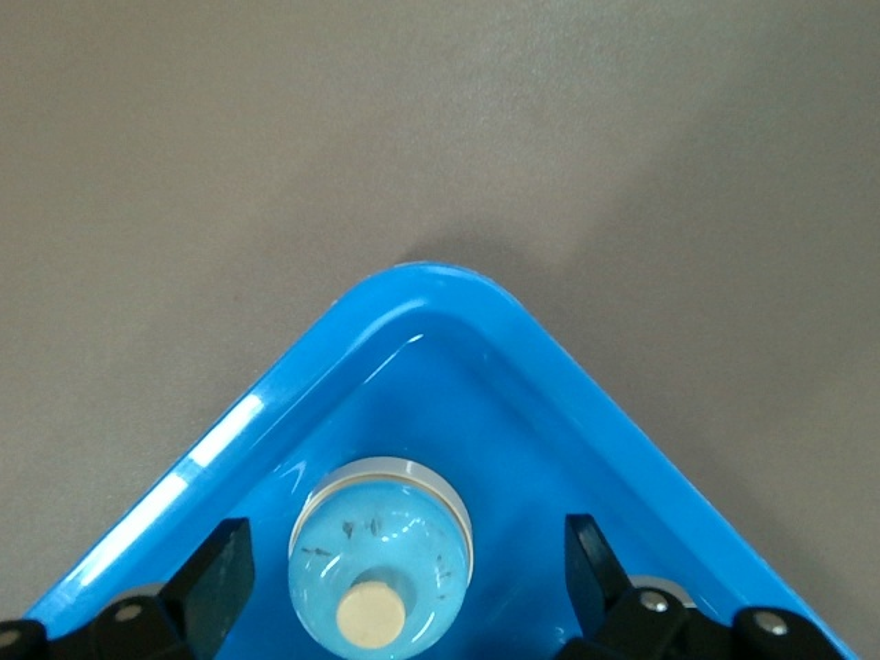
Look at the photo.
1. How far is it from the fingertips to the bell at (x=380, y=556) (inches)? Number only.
0.5
